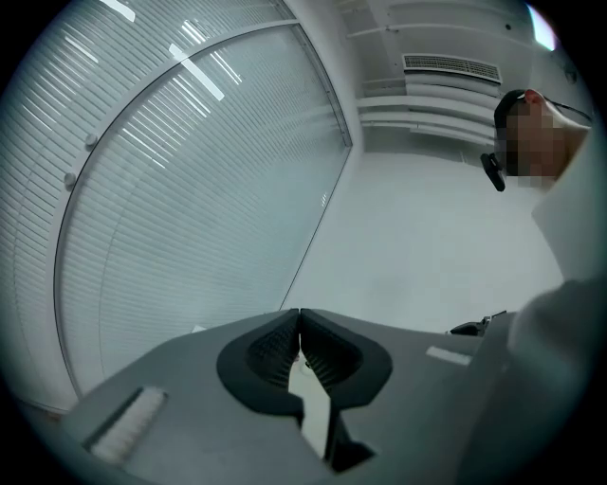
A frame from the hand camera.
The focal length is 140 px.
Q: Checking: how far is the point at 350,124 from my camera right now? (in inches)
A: 42.3 in.
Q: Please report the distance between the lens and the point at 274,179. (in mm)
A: 637 mm.
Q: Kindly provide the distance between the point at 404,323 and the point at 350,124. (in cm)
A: 168.6 cm.
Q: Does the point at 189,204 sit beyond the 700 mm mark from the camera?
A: Nope.
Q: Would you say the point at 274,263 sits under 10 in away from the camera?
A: Nope.
